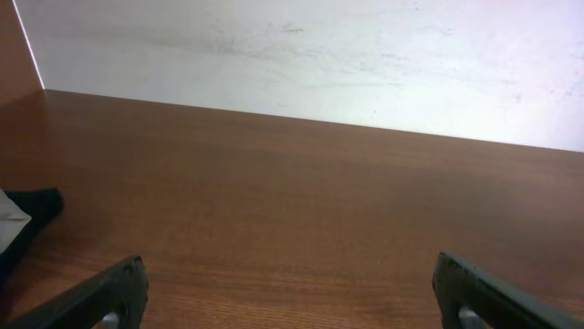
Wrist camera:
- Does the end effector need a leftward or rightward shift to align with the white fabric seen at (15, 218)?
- Left.
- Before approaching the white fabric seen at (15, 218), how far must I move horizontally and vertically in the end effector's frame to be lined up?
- Left: 28.1 centimeters, down: 10.7 centimeters.
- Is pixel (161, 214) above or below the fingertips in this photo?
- Above.
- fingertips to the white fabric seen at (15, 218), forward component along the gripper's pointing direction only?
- Approximately 17.0 centimeters.
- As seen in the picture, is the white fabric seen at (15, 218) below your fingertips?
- No.
